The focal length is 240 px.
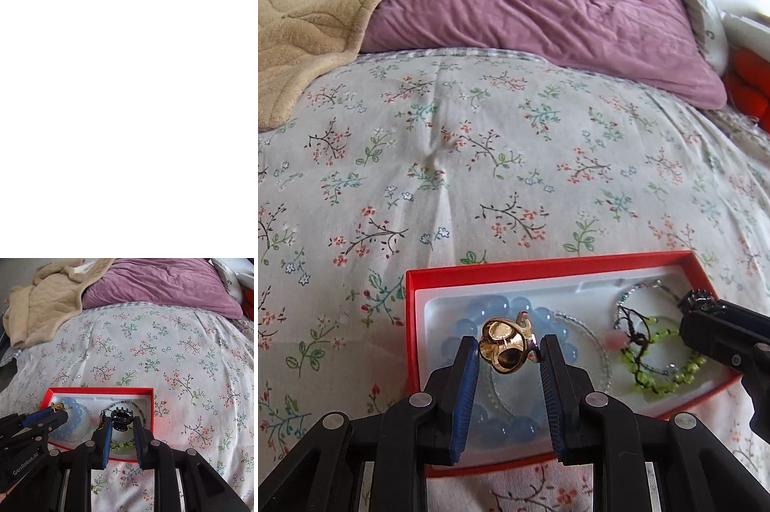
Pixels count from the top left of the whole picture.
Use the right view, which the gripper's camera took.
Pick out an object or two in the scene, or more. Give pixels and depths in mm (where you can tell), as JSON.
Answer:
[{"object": "red box", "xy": [551, 268], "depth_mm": 152}, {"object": "gold ring", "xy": [506, 349]}]

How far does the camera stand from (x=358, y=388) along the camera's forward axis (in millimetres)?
134

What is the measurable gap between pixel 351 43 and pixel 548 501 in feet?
2.100

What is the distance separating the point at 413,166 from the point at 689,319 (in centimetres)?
24.9

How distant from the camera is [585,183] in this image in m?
0.268

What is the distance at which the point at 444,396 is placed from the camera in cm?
7.9

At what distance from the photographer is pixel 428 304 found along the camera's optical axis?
0.137 meters

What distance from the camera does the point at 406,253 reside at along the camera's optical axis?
0.194 meters

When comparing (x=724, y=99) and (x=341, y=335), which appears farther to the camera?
(x=724, y=99)

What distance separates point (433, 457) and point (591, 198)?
0.791 ft

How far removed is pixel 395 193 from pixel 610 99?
304 mm

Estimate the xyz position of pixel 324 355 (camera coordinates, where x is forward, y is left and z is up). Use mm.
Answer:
(140, 114, -59)

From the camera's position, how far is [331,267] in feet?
0.577

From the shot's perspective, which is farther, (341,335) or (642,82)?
(642,82)

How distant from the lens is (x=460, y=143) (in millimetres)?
259

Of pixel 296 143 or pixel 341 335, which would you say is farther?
pixel 296 143

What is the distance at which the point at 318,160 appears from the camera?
0.804ft

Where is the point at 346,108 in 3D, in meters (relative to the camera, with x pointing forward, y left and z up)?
(0.258, 0.189, 0.169)
